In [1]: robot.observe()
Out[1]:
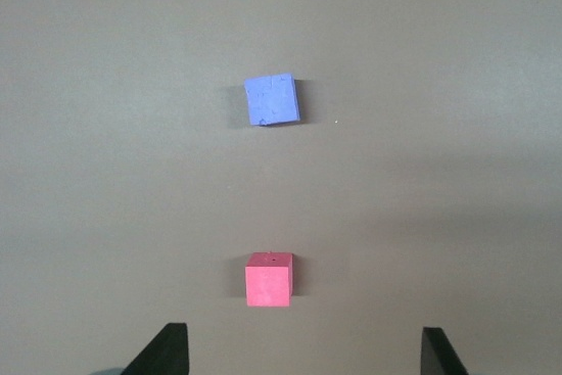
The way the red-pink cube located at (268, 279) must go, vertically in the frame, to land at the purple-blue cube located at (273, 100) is up.
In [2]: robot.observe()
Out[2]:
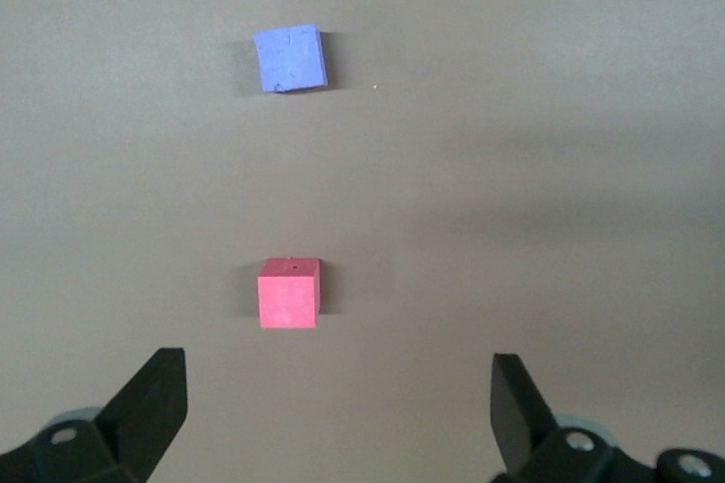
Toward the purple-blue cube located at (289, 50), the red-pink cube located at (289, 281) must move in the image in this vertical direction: up.
